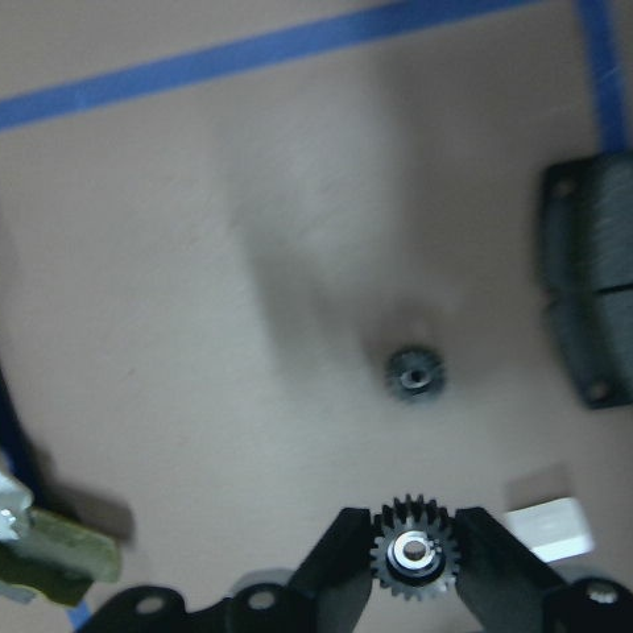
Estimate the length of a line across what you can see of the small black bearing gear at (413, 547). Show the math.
Physical size ≈ 1.9 cm
Edges: (374, 543), (458, 552)
Size in the image = √((458 - 374)² + (552 - 543)²) = 84 px
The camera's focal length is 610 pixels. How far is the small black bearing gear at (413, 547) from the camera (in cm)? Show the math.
Depth = focal length × physical size / size in the image = 610 × 1.9 / 84 = 13.8 cm
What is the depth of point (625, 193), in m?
0.196
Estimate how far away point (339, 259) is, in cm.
22.4
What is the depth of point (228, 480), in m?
0.249
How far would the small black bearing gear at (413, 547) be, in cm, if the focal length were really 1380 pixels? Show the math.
Depth = focal length × physical size / size in the image = 1380 × 1.9 / 84 = 31.2 cm
